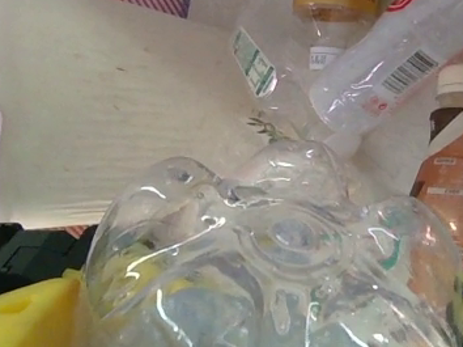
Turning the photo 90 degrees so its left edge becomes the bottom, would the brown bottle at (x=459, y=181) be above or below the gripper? above
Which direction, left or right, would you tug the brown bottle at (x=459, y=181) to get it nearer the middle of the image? left
